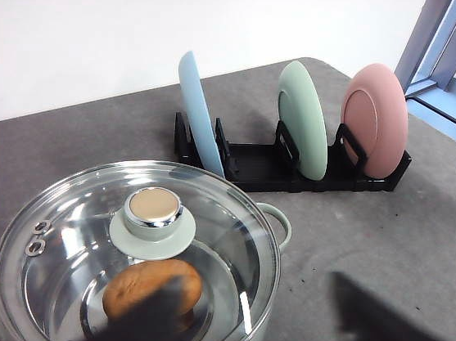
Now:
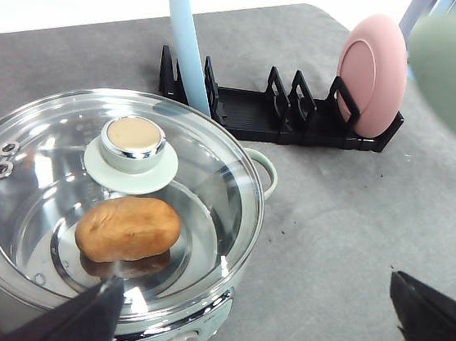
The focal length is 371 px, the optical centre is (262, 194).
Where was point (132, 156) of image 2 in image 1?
[153, 225]
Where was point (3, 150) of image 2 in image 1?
[36, 228]
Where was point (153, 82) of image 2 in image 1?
[169, 145]
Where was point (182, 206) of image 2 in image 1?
[202, 264]
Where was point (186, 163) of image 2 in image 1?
[204, 222]
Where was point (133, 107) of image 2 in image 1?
[151, 175]
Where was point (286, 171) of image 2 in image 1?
[301, 218]
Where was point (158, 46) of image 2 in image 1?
[171, 112]
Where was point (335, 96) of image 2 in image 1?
[341, 141]
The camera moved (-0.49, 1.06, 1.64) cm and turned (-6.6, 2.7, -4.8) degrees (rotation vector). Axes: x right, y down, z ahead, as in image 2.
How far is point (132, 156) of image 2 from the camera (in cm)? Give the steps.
Match in image 1: (153, 225)
Lens distortion: small
Without the rotation = (153, 225) rotated by (6.6, -2.7, 4.8) degrees = (133, 172)
Disparity in y = 172 - 156 = 16 px
Pixels from centre = 172 - 194 = -22 px
Depth = (focal length · move down - pixels from centre · move ahead) / disparity = (371 · 1.06 - (-22) · 1.64) / 16 = (393.26 - (-36.08)) / 16 = 429.34 / 16 = 26.8 cm
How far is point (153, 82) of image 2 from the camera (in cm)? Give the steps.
Match in image 1: (169, 145)
Lens distortion: small
Without the rotation = (169, 145) rotated by (6.6, -2.7, 4.8) degrees = (154, 91)
Disparity in y = 91 - 82 = 9 px, too small to triangulate
Estimated depth ≈ 64.9 cm
